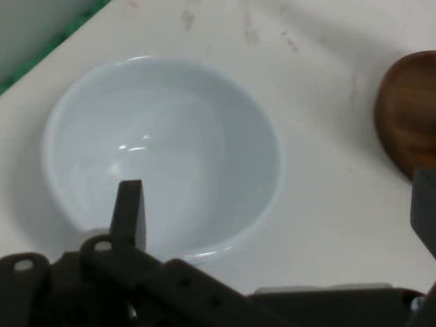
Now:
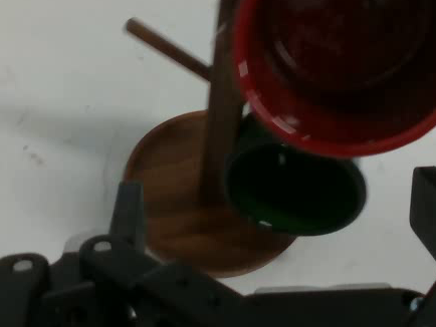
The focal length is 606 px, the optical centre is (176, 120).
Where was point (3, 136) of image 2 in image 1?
[265, 18]
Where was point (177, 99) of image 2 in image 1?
[429, 39]
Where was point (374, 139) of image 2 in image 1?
out of view
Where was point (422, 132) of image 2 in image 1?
out of view
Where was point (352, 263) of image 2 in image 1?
out of view
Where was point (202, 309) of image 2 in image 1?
on the gripper
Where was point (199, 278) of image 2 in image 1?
on the gripper
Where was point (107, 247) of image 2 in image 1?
on the gripper
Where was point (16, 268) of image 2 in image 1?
on the gripper
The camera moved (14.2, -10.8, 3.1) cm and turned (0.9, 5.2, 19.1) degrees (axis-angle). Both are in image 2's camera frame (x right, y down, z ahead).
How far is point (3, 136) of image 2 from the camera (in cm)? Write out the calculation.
Same point in image 1: (265, 18)
Lens distortion: small
Without the rotation = (265, 18) rotated by (-0.9, -5.2, -19.1) degrees = (174, 14)
Shift in x = 174 − 3 = 171 px
Pixels from centre = 174 − 176 = -2 px
Depth = (focal length × move right − pixels from centre × move ahead) ÷ shift = (606 × 14.2 − (-2) × 3.1) ÷ 171 = (8605.2 − (-6.2)) ÷ 171 = 8611.4 ÷ 171 = 50.4 cm
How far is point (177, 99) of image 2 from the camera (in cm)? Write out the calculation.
Same point in image 1: (429, 39)
Lens distortion: small
Without the rotation = (429, 39) rotated by (-0.9, -5.2, -19.1) degrees = (330, -16)
Shift in x = 330 − 177 = 153 px
Pixels from centre = 330 − 176 = 154 px
Depth = (focal length × move right − pixels from centre × move ahead) ÷ shift = (606 × 14.2 − 154 × 3.1) ÷ 153 = (8605.2 − 477.4) ÷ 153 = 8127.8 ÷ 153 = 53.1 cm
